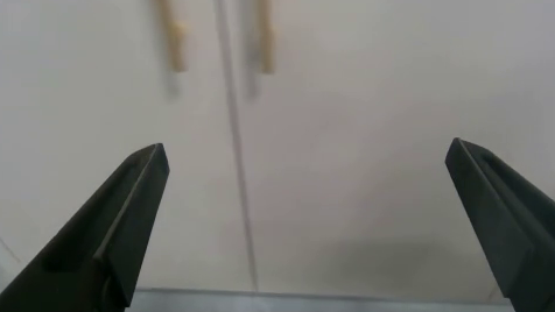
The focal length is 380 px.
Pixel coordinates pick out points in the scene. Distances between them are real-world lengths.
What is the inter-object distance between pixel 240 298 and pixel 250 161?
0.44m

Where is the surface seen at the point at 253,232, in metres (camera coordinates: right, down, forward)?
(-0.034, 0.110, 0.543)

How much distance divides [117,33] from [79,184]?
230mm

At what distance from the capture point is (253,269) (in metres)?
0.61

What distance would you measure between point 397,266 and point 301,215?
0.639ft

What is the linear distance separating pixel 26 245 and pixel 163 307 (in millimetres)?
302

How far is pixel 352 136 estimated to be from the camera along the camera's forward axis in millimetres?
418

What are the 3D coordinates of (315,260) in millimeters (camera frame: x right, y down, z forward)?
(59, 163, 586)

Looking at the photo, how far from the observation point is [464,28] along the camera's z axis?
0.33 m

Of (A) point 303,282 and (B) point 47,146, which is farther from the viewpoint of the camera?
(A) point 303,282

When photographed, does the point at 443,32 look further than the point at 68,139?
No

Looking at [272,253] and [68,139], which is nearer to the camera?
[68,139]

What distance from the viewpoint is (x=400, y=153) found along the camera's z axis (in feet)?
1.41

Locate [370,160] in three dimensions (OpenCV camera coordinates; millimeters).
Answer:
(107, 5, 439)

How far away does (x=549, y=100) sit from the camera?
0.38 meters

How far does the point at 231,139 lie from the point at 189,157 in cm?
6.0

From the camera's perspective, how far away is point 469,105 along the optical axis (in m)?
0.38

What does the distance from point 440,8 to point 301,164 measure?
215 mm

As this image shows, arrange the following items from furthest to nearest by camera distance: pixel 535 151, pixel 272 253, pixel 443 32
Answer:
pixel 272 253
pixel 535 151
pixel 443 32

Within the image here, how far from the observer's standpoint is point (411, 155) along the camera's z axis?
43.2 centimetres

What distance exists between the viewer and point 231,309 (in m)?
0.77

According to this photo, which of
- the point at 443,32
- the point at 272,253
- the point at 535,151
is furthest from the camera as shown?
the point at 272,253

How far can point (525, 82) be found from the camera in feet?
1.20
